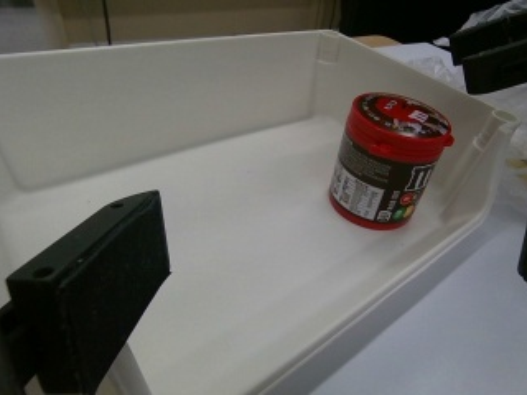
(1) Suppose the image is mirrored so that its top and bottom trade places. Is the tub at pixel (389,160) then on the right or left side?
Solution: Right
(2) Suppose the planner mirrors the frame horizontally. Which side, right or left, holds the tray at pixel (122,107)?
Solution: Right
